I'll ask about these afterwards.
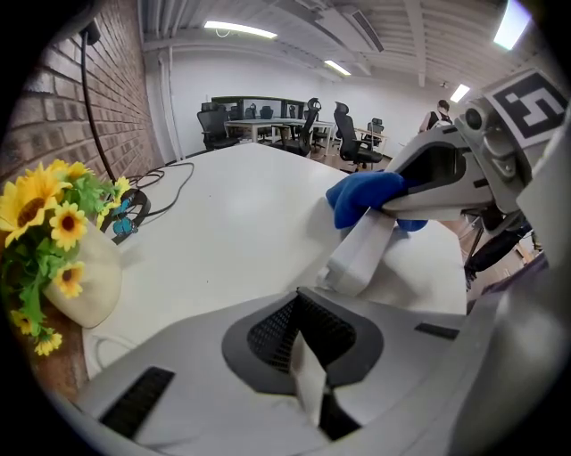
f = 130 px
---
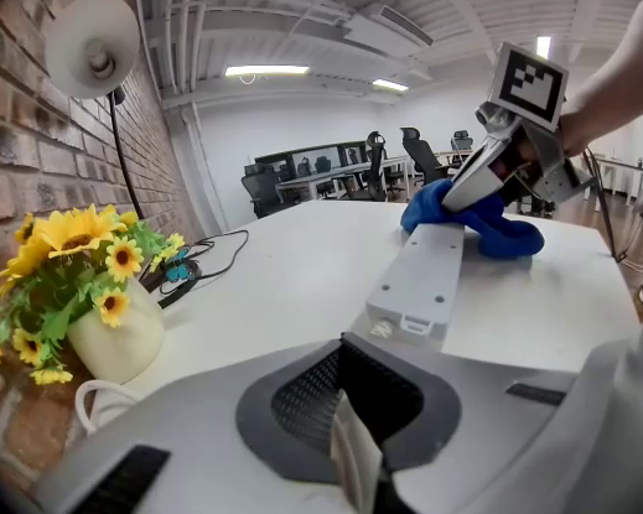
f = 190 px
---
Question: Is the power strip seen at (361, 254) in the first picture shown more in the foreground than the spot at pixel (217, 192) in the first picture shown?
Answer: Yes.

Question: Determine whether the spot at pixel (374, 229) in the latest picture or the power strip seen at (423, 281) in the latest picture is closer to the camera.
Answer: In the depth comparison of the spot at pixel (374, 229) in the latest picture and the power strip seen at (423, 281) in the latest picture, the closer one is the power strip seen at (423, 281) in the latest picture.

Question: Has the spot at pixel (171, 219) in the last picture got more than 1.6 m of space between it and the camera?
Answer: No.

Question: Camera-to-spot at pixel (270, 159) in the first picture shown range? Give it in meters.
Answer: The spot at pixel (270, 159) in the first picture shown lies at roughly 0.378 m from the camera.

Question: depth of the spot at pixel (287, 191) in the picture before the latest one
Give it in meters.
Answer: From the lens, the spot at pixel (287, 191) in the picture before the latest one is about 0.249 m away.

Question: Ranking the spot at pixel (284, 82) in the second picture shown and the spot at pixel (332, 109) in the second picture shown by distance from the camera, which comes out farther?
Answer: Between the spot at pixel (284, 82) in the second picture shown and the spot at pixel (332, 109) in the second picture shown, the one lying at greater depth is the spot at pixel (332, 109) in the second picture shown.

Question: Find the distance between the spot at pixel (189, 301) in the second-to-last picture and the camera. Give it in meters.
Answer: The camera sees the spot at pixel (189, 301) in the second-to-last picture at a depth of 0.097 m.

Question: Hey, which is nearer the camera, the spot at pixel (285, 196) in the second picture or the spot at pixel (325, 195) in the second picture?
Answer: From the camera's viewpoint, the closer of the spot at pixel (285, 196) in the second picture and the spot at pixel (325, 195) in the second picture is the spot at pixel (285, 196) in the second picture.

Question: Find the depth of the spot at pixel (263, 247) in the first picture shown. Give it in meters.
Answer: The camera depth at the spot at pixel (263, 247) in the first picture shown is 0.154 m.

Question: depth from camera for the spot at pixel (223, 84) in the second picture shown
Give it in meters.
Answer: The z-distance from the camera to the spot at pixel (223, 84) in the second picture shown is 2.201 m.

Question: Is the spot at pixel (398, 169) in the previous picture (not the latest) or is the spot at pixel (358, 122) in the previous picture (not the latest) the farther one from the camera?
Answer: As for the spot at pixel (398, 169) in the previous picture (not the latest) and the spot at pixel (358, 122) in the previous picture (not the latest), the farther away is the spot at pixel (358, 122) in the previous picture (not the latest).

